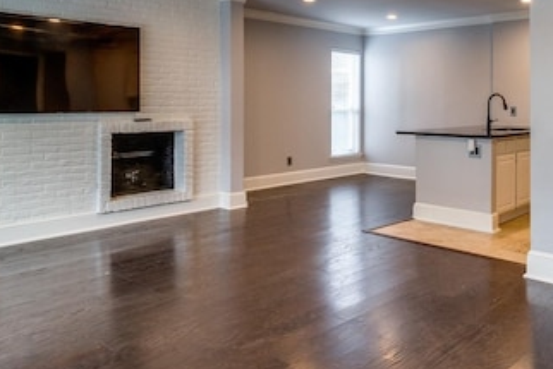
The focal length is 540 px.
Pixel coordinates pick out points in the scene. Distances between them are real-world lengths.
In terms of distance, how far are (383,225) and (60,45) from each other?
345 centimetres

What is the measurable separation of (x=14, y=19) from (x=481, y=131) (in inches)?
178

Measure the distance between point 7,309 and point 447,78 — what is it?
654 centimetres

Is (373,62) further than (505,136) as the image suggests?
Yes

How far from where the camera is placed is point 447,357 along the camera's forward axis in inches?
103

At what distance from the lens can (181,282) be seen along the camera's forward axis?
3944 millimetres

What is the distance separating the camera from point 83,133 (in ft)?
17.7

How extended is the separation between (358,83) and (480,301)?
626 centimetres

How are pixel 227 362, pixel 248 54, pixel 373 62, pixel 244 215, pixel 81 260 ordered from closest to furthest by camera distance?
1. pixel 227 362
2. pixel 81 260
3. pixel 244 215
4. pixel 248 54
5. pixel 373 62

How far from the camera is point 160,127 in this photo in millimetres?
5869

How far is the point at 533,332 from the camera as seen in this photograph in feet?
9.35

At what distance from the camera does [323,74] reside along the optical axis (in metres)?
8.37

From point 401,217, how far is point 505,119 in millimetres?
2848

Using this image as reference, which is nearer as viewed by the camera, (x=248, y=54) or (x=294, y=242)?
(x=294, y=242)

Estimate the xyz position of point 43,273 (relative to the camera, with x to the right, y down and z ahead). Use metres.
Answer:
(-1.63, 0.61, 4.26)

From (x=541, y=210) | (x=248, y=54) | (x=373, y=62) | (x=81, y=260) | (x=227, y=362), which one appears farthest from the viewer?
(x=373, y=62)

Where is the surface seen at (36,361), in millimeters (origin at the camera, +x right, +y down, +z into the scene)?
(-1105, 814, 2879)

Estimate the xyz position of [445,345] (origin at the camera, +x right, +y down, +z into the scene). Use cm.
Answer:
(86, 80, 275)

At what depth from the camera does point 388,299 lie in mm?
3418

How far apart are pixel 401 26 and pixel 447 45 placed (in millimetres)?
858

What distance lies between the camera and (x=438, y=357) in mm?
2629

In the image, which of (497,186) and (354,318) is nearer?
(354,318)

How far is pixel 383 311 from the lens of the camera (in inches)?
127
